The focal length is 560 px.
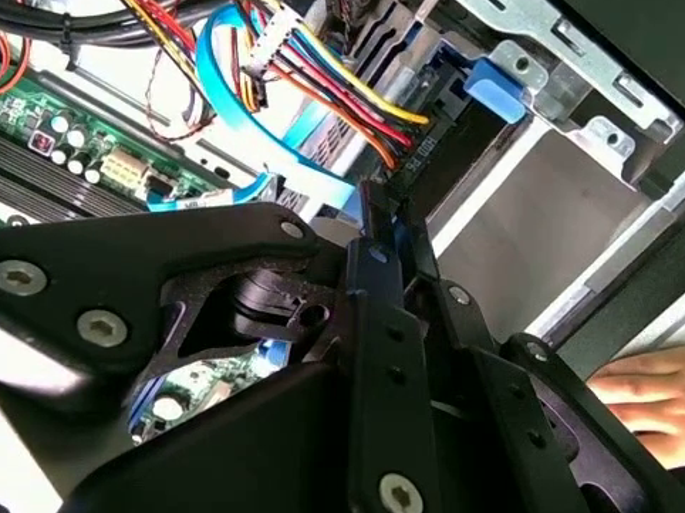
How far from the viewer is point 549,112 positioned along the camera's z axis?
0.521ft

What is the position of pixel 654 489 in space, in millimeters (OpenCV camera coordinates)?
(52, 39, 91)

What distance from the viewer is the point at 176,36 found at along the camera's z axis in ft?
0.704

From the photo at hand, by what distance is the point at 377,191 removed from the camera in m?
0.155

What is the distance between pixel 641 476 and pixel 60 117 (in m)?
0.290

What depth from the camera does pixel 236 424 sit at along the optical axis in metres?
0.072

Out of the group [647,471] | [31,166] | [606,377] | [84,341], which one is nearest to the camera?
[84,341]

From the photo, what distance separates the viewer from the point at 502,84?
0.487 feet

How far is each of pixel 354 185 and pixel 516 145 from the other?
0.049 m

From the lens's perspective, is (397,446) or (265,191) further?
(265,191)

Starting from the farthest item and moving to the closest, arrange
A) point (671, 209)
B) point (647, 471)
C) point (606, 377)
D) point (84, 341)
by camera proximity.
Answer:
point (606, 377) → point (671, 209) → point (647, 471) → point (84, 341)

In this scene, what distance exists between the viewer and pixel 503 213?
0.273m

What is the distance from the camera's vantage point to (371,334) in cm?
9.0

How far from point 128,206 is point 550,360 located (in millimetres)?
256

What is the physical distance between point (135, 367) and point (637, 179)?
144 mm

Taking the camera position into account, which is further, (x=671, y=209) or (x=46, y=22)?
(x=46, y=22)

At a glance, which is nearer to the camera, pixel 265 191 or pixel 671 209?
pixel 671 209

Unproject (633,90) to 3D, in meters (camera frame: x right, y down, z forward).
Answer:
(0.074, -0.043, 0.142)

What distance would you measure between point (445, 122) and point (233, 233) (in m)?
0.078

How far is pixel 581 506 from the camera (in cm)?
7.6

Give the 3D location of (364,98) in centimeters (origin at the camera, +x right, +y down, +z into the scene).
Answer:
(0.6, -4.2, 15.0)

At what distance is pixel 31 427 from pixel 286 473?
31 millimetres

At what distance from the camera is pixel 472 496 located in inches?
3.09
